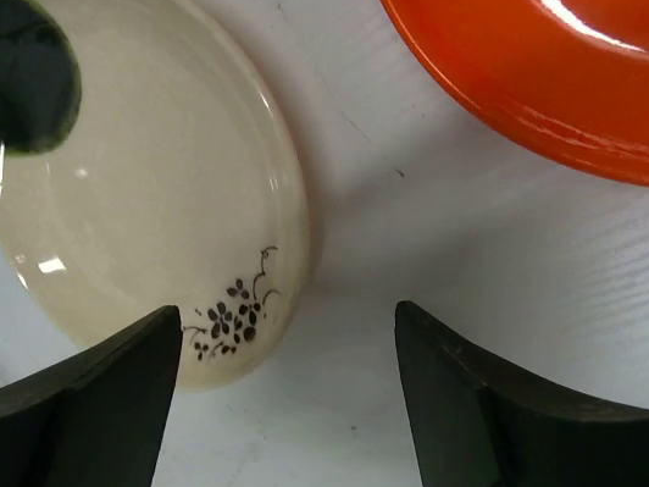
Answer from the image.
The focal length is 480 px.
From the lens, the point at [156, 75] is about 16 centimeters away.
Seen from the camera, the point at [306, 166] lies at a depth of 15 centimeters.
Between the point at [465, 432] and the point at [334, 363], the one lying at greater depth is the point at [334, 363].
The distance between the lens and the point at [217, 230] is 17 centimeters.
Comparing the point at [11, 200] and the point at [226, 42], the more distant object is the point at [11, 200].
